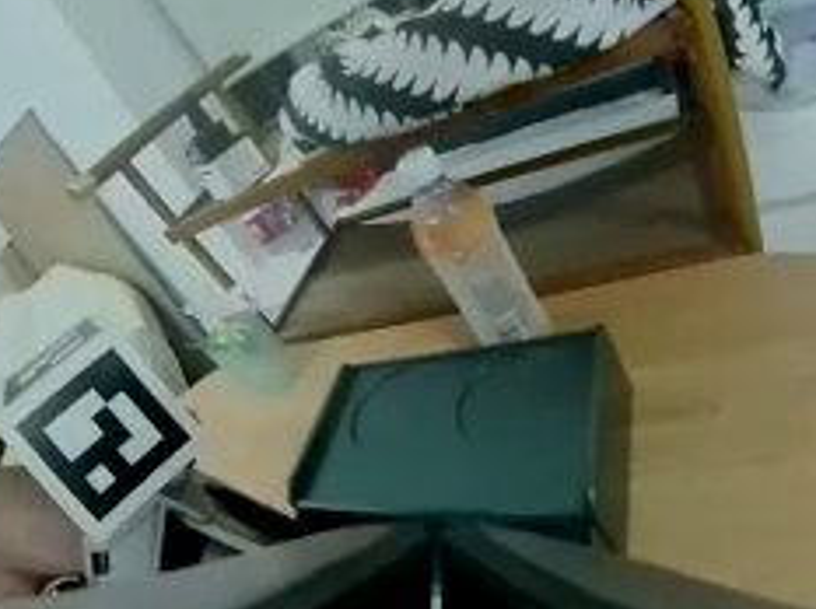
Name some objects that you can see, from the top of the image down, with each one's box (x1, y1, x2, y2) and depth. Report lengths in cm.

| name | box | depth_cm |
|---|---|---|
| small plastic bottle | [396, 147, 550, 343] | 39.0 |
| dark green box | [291, 329, 630, 550] | 34.2 |

